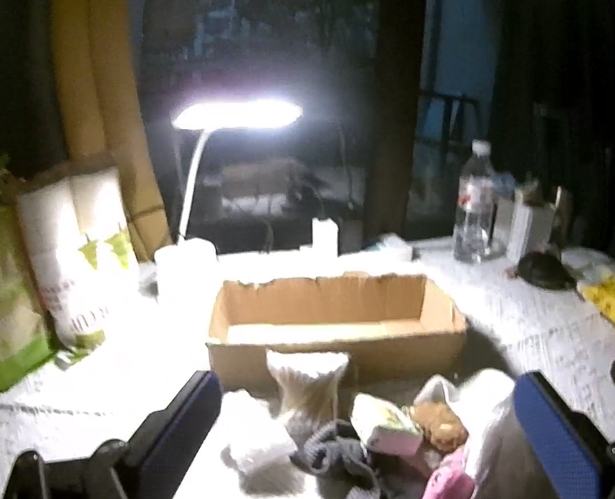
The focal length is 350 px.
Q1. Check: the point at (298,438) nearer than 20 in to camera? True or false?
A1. True

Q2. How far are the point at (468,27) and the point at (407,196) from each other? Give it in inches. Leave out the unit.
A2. 16.2

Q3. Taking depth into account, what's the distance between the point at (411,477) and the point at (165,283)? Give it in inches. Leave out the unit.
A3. 15.3

